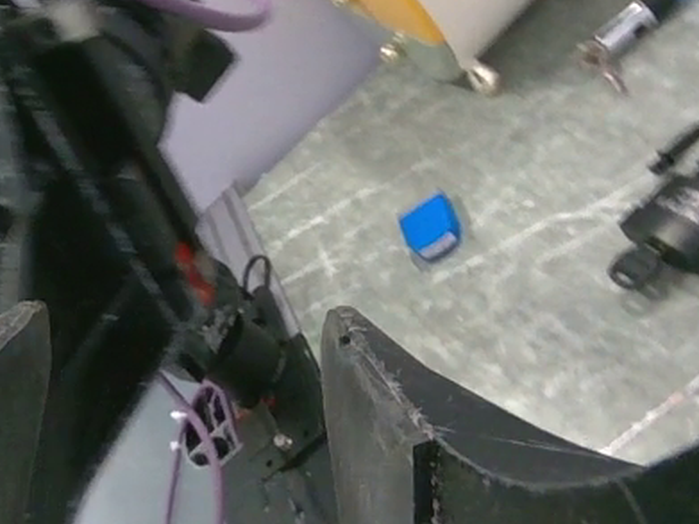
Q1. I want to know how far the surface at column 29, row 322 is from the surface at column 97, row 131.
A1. 7.7 cm

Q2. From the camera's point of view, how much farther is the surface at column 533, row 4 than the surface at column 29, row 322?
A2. 61.9 cm

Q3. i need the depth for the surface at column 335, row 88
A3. 87.5 cm

